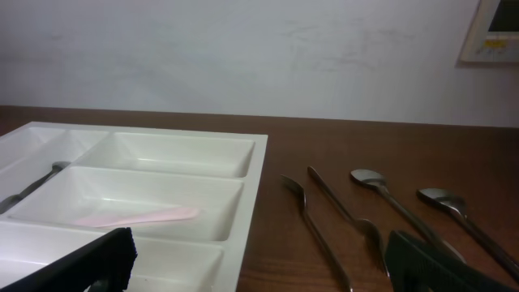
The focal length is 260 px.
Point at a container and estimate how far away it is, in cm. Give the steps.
Pixel: (252, 191)
Opposite edges: (16, 203), (251, 214)
Size in the image = sqrt((251 - 16)**2 + (214 - 203)**2) = 235 px
Actual size ~ 26.8 cm
Depth = focal length * actual size / size in the image = 260 * 26.8 / 235 = 29.7 cm
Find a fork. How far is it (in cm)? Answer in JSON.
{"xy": [312, 227], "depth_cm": 32.5}
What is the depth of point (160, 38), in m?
0.561
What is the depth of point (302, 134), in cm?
54.5
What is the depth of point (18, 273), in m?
0.268
